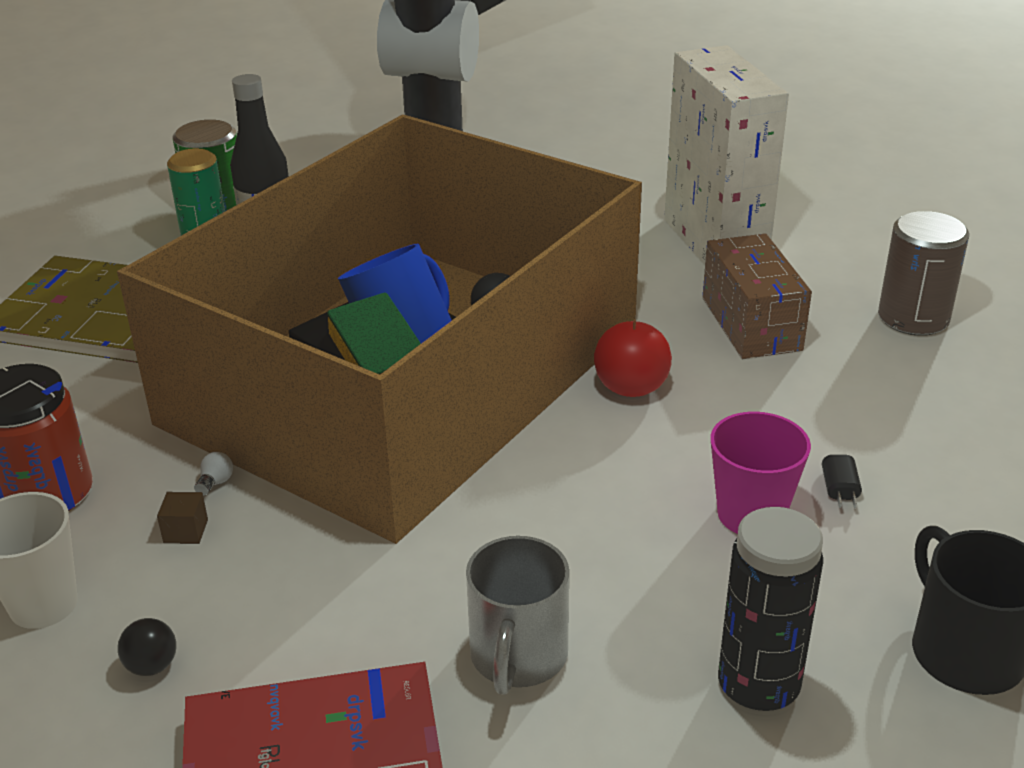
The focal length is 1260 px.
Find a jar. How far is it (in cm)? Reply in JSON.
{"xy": [770, 607], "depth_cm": 84.8}
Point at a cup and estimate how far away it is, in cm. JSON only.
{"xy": [756, 451], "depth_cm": 108.9}
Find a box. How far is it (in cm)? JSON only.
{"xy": [756, 296], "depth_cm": 124.1}
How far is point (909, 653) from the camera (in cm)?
95.8
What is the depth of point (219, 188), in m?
1.39
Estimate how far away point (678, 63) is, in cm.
139.7
